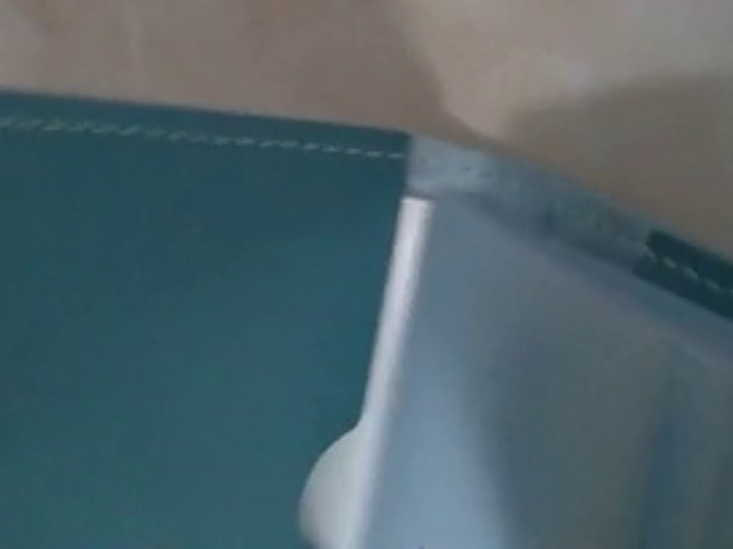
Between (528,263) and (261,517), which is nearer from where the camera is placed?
(528,263)

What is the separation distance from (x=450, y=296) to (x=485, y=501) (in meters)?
0.02

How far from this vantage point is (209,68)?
17.1cm

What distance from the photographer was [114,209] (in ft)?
0.39

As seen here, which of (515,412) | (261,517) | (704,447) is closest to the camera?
(704,447)

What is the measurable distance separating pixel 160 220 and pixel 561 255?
0.04 metres

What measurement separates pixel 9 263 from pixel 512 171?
6.3cm

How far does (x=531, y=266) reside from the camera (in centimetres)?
11.7

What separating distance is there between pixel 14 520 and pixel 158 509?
0.02 meters

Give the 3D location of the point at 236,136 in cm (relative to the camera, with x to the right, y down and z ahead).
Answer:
(-1.5, -1.6, 11.9)

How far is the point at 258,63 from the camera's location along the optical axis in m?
0.16

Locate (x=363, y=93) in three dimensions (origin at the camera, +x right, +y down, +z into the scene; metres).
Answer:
(-0.001, -0.026, 0.152)

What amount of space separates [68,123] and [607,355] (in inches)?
2.42

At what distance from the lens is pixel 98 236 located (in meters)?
0.12

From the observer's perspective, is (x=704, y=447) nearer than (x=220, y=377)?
Yes

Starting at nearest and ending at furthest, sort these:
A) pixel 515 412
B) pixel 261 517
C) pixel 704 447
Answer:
pixel 704 447 < pixel 515 412 < pixel 261 517

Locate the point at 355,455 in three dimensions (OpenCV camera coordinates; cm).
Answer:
(-0.2, 2.3, 13.9)

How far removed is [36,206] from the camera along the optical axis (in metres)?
0.12

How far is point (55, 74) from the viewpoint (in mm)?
198

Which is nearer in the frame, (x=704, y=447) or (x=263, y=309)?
(x=704, y=447)

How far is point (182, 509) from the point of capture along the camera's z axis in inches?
5.34

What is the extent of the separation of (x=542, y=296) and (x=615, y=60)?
3.2cm

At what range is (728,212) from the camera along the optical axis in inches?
4.79
